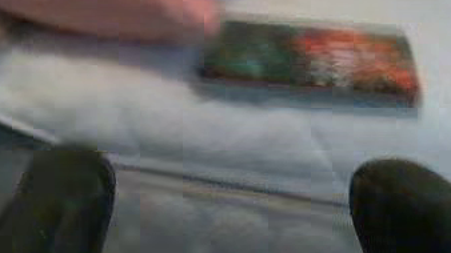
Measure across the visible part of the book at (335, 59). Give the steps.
Real size ≈ 20.6 cm
Edges: (209, 44), (415, 69)
Size in the image = √((415 - 209)² + (69 - 44)²) = 208 px
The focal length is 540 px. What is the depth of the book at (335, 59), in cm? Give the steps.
Distance from the camera = focal length · real size / size in the image = 540 · 20.6 / 208 = 53.5 cm
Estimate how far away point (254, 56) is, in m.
0.548
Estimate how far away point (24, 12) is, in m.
0.570
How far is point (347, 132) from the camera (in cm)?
48.6
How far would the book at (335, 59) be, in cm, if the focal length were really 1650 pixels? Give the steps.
Distance from the camera = focal length · real size / size in the image = 1650 · 20.6 / 208 = 163.4 cm
